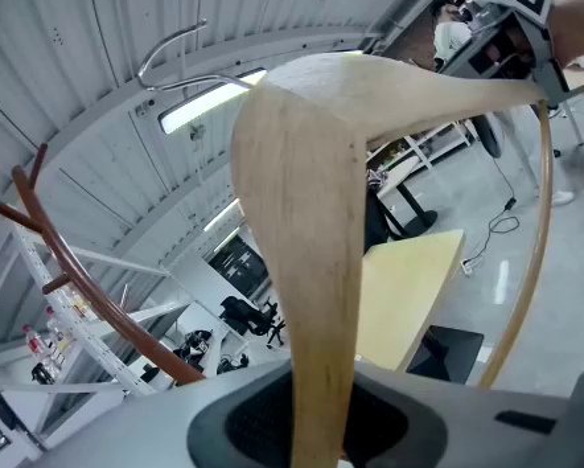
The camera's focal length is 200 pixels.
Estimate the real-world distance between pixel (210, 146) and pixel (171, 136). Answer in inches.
34.6 in

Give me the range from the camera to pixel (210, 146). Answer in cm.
291.6 cm

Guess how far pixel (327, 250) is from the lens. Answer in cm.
7.0 cm

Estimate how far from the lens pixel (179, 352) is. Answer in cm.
123.9 cm

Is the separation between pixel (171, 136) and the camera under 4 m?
Yes

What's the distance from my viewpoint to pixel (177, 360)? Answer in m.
0.255 m

